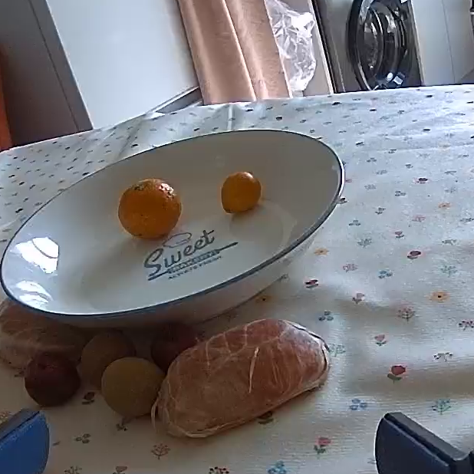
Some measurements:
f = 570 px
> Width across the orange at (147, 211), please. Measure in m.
0.041
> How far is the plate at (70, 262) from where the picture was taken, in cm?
36.2
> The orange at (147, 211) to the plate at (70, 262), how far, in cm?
6.0
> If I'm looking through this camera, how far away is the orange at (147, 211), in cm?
35.8
